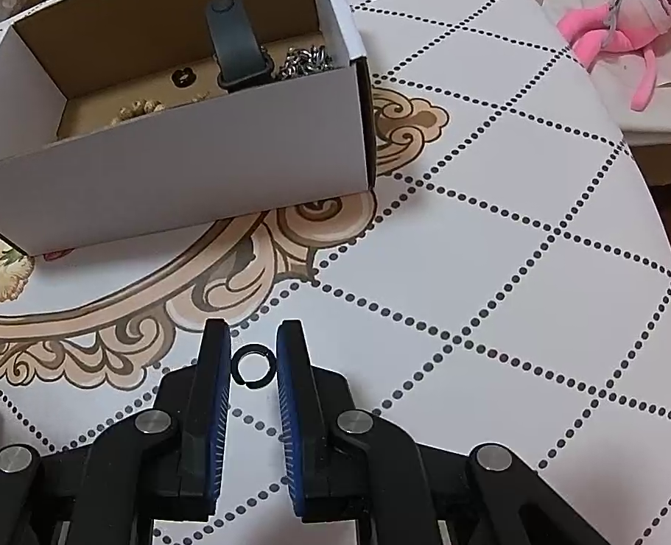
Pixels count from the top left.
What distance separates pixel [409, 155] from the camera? About 188 mm.
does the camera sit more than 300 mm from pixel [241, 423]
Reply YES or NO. NO.
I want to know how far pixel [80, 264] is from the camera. About 183 mm.
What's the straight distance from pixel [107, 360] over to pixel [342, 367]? About 93 mm.
